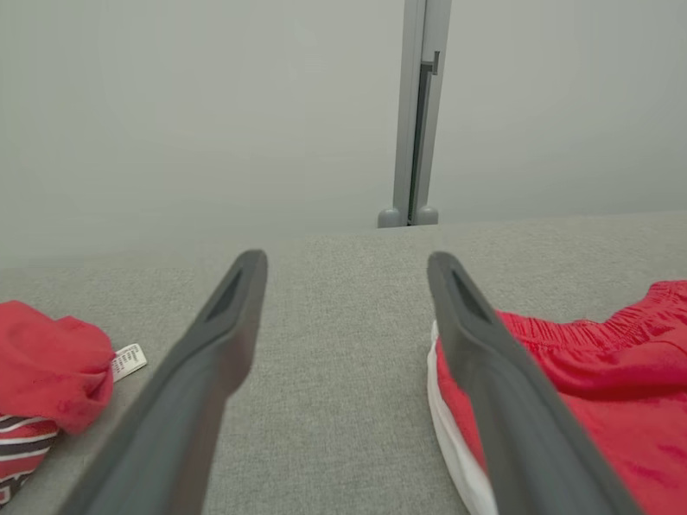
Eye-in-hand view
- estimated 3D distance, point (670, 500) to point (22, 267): 52.1 cm
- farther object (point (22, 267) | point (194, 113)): Point (194, 113)
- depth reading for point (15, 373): 19.9 cm
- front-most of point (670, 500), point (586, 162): Point (670, 500)
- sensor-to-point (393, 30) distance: 58.9 cm
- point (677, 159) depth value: 74.2 cm
